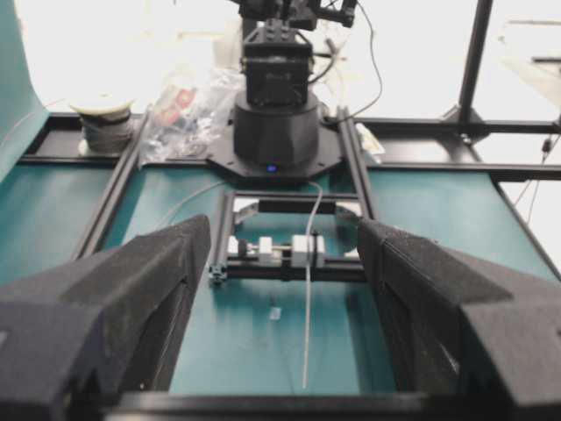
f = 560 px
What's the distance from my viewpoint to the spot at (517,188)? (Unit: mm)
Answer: 783
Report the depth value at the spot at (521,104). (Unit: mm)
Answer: 1105
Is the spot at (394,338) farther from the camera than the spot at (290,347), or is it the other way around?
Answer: spot at (290,347)
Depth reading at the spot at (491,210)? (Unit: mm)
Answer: 728
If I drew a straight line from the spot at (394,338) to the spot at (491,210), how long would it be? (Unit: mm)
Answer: 645
